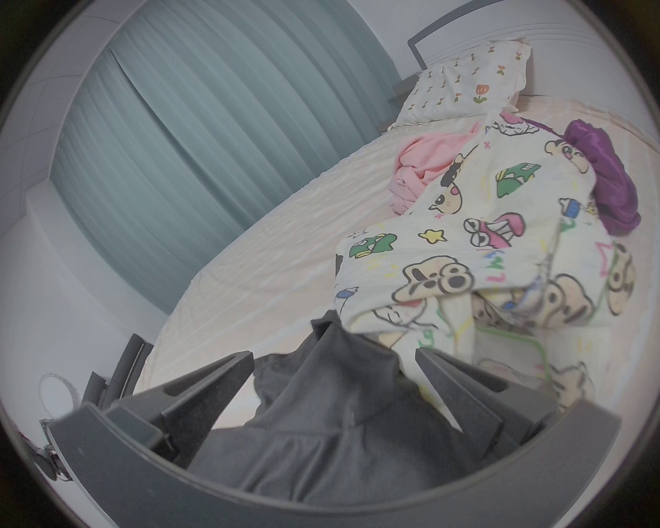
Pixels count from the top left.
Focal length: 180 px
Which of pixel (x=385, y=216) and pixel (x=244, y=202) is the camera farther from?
pixel (x=244, y=202)
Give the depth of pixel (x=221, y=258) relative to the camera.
0.915m
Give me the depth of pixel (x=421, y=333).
0.087m
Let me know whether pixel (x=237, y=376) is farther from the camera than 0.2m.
no
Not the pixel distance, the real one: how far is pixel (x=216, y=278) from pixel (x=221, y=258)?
0.319m
